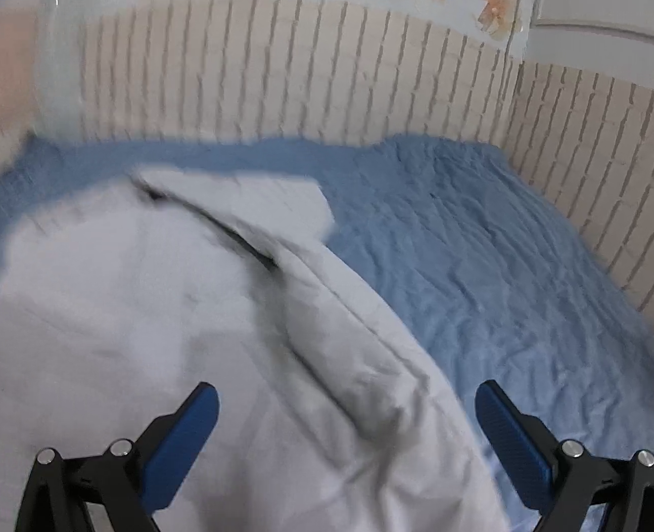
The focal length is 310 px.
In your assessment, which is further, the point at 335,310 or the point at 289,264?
the point at 289,264

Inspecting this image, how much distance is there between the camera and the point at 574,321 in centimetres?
44.9

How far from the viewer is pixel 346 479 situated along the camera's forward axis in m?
0.190

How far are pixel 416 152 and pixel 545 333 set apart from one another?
0.757 metres

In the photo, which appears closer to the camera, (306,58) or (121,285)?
(121,285)

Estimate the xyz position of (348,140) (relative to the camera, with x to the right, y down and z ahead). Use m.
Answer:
(0.076, -0.478, 1.122)

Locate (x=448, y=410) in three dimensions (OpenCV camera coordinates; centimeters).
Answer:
(8.5, 10.1, 19.1)

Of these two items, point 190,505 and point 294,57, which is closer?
point 190,505

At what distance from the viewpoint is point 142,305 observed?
0.893 ft

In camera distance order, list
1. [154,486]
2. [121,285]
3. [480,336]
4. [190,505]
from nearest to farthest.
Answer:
[154,486]
[190,505]
[121,285]
[480,336]

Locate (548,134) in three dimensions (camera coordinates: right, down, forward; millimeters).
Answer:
(778, -494, 843)

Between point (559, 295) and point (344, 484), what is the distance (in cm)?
58.0

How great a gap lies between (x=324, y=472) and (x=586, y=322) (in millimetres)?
575

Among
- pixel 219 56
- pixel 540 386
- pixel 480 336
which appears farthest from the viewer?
pixel 219 56

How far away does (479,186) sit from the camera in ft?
2.676

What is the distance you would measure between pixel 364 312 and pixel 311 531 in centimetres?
18.1

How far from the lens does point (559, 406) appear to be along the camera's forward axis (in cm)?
30.1

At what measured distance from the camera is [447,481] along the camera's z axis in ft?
0.500

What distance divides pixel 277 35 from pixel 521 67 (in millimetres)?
970

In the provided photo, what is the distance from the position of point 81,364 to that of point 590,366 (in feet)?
2.151

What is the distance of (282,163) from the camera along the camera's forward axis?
87.4cm

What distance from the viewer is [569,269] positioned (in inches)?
23.40

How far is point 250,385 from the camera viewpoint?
0.262 metres
